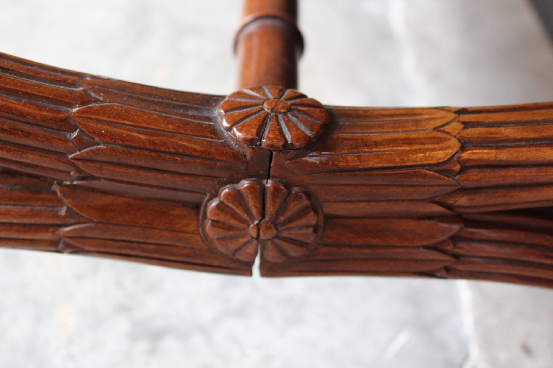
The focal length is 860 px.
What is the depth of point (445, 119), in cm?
30.7
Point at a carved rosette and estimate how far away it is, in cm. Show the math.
Pixel: (262, 220)
Opposite edges: (205, 218), (321, 224)
Apparent span = √((321 − 205)² + (224 − 218)²) = 116 px
True span ≈ 4.2 cm
Distance from the camera = focal length × true span / apparent span = 860 × 4.2 / 116 = 31.1 cm
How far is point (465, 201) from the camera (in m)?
0.309
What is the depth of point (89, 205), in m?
0.319
